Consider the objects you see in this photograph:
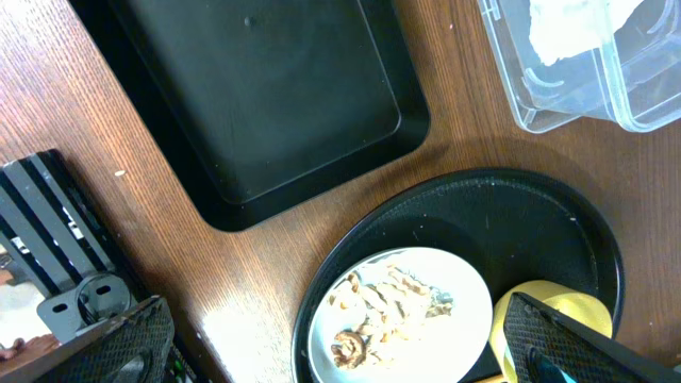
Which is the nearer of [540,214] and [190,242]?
[190,242]

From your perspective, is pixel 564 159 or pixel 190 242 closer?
pixel 190 242

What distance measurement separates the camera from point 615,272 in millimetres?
366

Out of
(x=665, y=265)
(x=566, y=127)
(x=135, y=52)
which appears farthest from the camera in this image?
(x=665, y=265)

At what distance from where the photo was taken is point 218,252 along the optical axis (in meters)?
0.305

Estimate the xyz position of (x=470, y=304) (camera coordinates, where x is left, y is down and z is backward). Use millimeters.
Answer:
(-131, 114, -348)

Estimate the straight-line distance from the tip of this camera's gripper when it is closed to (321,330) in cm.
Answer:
25.6

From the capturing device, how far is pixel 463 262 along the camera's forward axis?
1.067ft

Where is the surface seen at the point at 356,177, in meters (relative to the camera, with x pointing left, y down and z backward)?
(-0.013, -0.012, -0.283)

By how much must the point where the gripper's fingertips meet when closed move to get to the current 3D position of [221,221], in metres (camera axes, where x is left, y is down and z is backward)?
(0.093, -0.010, -0.177)

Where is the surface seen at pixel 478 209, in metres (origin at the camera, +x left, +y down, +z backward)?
(-0.133, 0.016, -0.334)

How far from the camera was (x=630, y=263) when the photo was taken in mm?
391

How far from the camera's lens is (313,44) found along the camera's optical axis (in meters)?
0.273

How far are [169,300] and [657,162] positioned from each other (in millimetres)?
506

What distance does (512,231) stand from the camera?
348 mm

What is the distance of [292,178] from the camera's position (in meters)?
0.298

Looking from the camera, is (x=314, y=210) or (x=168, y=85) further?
(x=314, y=210)

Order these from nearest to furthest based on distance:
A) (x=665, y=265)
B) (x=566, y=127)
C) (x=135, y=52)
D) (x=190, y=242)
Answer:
(x=135, y=52)
(x=190, y=242)
(x=566, y=127)
(x=665, y=265)

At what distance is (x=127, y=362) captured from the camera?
0.076 metres

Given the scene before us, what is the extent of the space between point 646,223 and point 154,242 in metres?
0.505

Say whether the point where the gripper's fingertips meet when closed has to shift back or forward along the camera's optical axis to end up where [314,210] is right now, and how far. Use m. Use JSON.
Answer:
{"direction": "forward", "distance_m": 0.214}

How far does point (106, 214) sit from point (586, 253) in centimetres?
47.0

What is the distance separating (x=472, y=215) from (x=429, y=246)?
0.170 ft

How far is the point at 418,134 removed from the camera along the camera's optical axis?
28.8 centimetres

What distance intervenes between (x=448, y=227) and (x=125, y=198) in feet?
0.940

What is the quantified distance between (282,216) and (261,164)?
0.050 meters

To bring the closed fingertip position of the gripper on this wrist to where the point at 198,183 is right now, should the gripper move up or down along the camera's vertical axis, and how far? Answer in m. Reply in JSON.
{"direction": "up", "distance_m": 0.041}
